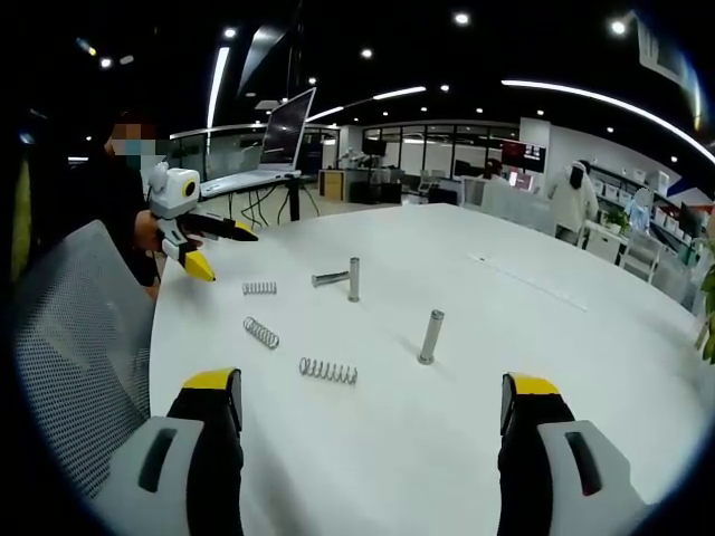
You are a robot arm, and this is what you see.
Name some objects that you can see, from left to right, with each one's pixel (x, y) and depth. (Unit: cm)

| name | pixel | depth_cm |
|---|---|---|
| metal spring | [263, 287] | 32.6 |
| metal spring | [270, 340] | 22.8 |
| black monitor | [283, 136] | 58.6 |
| silver laptop | [284, 133] | 58.0 |
| metal pin | [318, 280] | 34.2 |
| metal spring | [324, 370] | 20.0 |
| metal pin | [354, 262] | 28.7 |
| black monitor | [370, 146] | 447.6 |
| metal pin | [426, 356] | 21.4 |
| white chair | [473, 188] | 213.7 |
| black monitor | [518, 154] | 239.4 |

